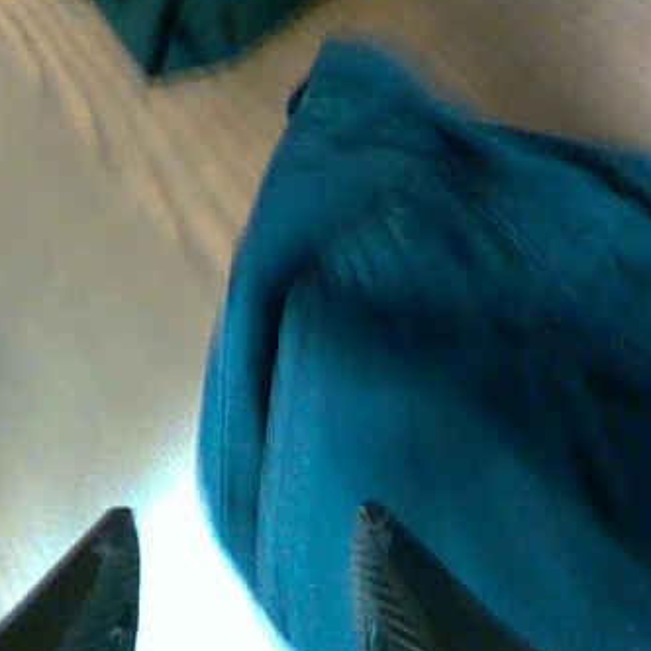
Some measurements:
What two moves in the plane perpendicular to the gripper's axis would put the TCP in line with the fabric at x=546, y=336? right 0.103 meters and down 0.022 meters
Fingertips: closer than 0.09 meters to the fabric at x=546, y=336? no
